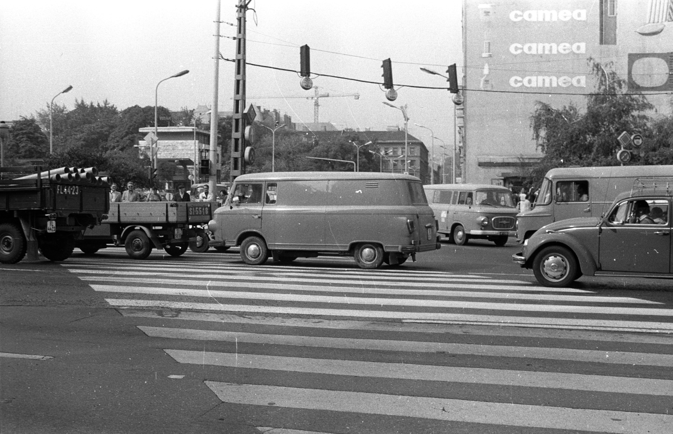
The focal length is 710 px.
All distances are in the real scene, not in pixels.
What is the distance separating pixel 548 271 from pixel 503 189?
13.7 m

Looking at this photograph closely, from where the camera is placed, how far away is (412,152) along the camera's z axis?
67688 mm

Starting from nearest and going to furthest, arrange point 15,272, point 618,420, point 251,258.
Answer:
point 618,420 < point 15,272 < point 251,258

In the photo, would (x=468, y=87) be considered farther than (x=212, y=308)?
Yes

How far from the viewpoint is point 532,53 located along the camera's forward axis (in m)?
59.4

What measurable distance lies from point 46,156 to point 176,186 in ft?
44.7

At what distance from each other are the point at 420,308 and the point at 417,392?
4.12 metres

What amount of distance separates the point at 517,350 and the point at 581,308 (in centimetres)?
304

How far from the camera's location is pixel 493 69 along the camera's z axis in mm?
59844

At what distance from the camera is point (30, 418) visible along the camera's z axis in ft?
15.6

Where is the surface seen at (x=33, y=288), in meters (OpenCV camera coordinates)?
(-4.73, 1.12, 11.14)

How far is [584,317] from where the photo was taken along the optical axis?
883 centimetres

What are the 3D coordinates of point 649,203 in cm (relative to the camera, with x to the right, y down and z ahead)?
(498, -22, 1134)

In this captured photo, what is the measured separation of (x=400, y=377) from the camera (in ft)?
19.1

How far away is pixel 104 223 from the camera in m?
17.0

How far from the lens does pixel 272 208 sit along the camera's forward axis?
620 inches

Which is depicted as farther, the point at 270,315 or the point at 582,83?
the point at 582,83

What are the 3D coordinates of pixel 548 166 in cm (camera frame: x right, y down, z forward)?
(1220, -292, 4112)

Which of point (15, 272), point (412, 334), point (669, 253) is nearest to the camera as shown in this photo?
point (412, 334)

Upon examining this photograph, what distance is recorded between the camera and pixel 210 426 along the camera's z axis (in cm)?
460

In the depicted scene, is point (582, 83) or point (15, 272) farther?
point (582, 83)

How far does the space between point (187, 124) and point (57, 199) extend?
173ft

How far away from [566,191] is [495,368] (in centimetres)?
1353
